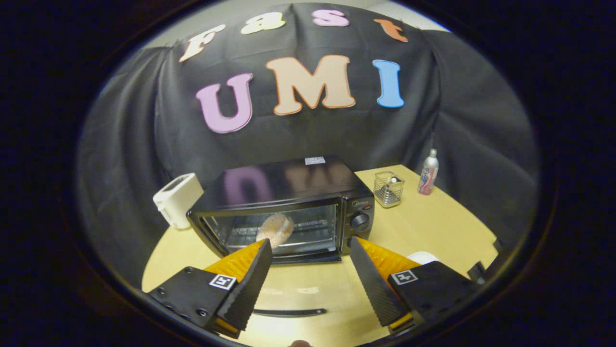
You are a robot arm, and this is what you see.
### Is the bun @ x=275, y=229 nearer to the point the photo was taken from than the point at x=258, y=154? (Y/N)
Y.

### Which is farther from the spot the photo was taken from, the point at x=358, y=229 or the point at x=312, y=103?
The point at x=312, y=103.

### What distance is the point at x=186, y=160 from the camera at, in metres?
0.652 meters.

### depth of the point at x=348, y=118
Give it in metres.
0.636 meters.

### Depth to the point at x=435, y=118, please. Give it in metres.
0.661 meters.

### Depth estimate for the point at x=432, y=103, please. Give it in metres.
0.606 meters.

